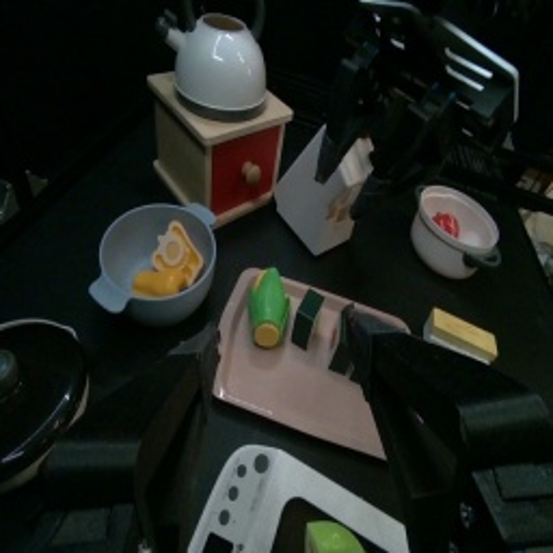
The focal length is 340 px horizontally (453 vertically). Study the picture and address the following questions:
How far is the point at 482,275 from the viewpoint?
0.509m

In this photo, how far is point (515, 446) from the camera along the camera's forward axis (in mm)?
72

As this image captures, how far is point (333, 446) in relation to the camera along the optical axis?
12.53 inches

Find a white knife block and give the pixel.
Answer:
(333, 184)

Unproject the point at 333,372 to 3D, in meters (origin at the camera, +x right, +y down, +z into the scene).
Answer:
(0.060, 0.074, 0.362)

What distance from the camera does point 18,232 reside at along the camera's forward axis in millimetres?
406

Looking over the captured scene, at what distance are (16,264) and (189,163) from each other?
21.8 centimetres

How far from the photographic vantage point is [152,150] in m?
0.562

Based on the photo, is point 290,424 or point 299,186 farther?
point 299,186

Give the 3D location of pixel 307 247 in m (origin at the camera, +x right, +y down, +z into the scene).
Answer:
(0.043, -0.034, 0.475)

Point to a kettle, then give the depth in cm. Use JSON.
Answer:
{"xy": [219, 61], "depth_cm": 40.4}

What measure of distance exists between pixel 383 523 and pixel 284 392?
0.126 metres

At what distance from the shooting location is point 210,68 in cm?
40.5

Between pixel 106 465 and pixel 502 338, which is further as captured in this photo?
pixel 502 338

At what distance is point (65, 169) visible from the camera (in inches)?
18.33

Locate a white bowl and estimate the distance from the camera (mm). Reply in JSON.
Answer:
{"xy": [454, 227], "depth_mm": 487}

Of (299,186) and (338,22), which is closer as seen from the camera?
(299,186)

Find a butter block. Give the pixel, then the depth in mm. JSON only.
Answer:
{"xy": [461, 331], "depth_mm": 381}

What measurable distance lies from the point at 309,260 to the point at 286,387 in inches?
6.44

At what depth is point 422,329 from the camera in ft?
1.394

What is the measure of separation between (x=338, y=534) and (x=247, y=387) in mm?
148
